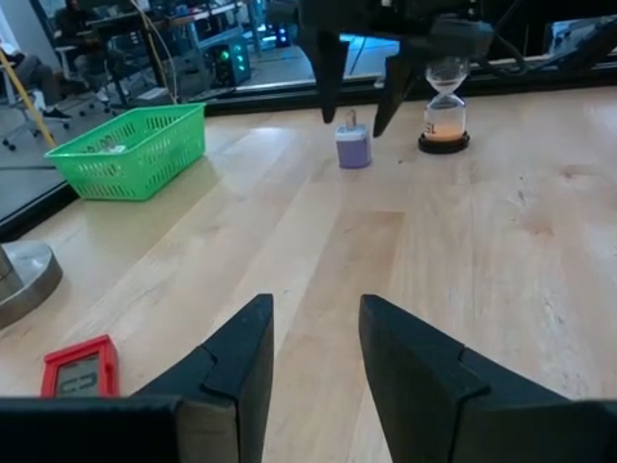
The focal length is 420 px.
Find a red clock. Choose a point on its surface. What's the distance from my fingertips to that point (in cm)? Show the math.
Where the fingertips would meet: at (314, 308), depth ≈ 11.0 cm
Red clock: at (80, 367), depth ≈ 21.5 cm
Forward = object depth - fingertip depth = 21.5 - 11.0 = 10.5 cm
Right of the fingertips ≈ -11.2 cm
Down from the fingertips ≈ 4.9 cm
Straight-line distance = √(forward² + right² + down²) = √(10.5² + (-11.2)² + 4.9²) = 16.1 cm
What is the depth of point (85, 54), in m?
3.87
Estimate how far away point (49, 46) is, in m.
4.18
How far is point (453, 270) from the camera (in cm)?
24.5
